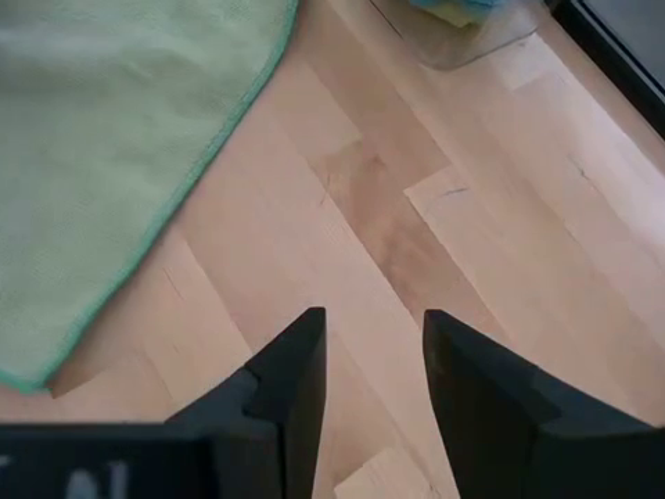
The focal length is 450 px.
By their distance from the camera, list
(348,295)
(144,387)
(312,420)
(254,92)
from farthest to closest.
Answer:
(254,92) > (348,295) > (144,387) > (312,420)

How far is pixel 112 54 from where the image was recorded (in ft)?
1.00

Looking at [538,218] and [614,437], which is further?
[538,218]

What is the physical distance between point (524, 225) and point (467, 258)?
5.5 cm

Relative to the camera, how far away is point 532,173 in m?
0.34

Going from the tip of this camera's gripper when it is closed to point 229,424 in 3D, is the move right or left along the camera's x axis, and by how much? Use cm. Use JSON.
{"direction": "left", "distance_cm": 2.5}

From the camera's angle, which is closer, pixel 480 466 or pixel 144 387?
pixel 480 466

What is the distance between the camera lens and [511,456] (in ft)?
0.23

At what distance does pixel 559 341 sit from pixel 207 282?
226 mm

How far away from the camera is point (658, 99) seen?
0.37m

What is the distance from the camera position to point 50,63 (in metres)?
0.29

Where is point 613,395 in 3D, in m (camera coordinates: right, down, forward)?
(0.180, 0.094, 0.283)

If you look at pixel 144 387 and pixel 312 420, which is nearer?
pixel 312 420

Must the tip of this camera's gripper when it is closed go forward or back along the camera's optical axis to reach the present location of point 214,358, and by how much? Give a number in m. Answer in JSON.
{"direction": "forward", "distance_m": 0.139}

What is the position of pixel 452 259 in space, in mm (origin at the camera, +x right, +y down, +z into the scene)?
(80, 7, 297)

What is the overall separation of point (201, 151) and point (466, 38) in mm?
242

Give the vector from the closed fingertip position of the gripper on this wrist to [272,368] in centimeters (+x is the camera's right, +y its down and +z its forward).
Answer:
(-2.2, 0.0, -3.9)

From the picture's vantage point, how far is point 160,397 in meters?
0.24

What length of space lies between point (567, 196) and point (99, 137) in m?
0.33

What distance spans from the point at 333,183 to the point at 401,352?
11.8 centimetres

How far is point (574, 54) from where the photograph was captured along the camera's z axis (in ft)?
1.29

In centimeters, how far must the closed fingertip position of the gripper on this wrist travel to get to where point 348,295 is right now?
16.6

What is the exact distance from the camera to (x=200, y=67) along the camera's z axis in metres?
0.31

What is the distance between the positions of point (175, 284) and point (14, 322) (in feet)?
0.27

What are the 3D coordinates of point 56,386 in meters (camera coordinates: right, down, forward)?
(-0.141, 0.070, 0.229)

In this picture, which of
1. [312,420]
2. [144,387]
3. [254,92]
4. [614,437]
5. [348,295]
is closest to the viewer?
[614,437]

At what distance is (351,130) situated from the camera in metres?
0.32
